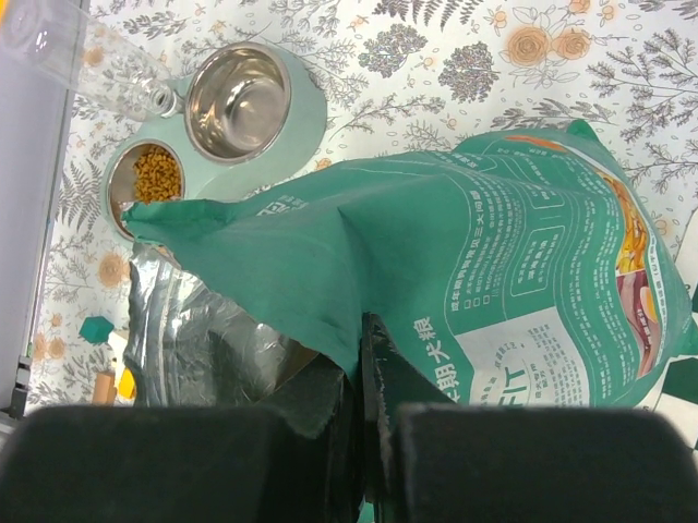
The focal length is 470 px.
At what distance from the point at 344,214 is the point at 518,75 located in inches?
15.47

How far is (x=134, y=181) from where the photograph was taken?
0.584m

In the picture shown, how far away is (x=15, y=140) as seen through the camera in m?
0.702

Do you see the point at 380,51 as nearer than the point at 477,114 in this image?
No

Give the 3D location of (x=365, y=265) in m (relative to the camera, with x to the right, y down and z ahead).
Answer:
(0.005, 0.001, 0.147)

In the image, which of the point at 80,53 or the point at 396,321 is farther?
the point at 80,53

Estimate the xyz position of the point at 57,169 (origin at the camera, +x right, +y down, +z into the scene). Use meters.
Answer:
(-0.426, -0.135, 0.698)

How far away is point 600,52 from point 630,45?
0.085 feet

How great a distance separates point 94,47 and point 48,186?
349 millimetres

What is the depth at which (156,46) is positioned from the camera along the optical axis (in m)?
0.627

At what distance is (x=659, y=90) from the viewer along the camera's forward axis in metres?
0.413

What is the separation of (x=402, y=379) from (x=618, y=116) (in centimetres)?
43.8

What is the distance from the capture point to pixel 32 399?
667 millimetres

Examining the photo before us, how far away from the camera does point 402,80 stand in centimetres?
50.1

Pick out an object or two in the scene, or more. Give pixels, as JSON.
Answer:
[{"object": "clear plastic bottle", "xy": [108, 71]}]

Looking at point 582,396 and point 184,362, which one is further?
point 582,396

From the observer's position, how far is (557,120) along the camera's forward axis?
17.39 inches

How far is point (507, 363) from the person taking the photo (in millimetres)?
182
